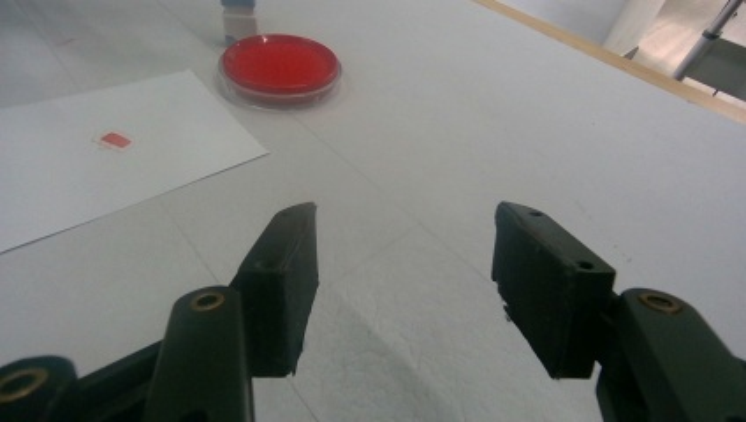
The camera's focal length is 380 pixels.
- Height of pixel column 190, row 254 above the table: 0 cm
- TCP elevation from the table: 5 cm
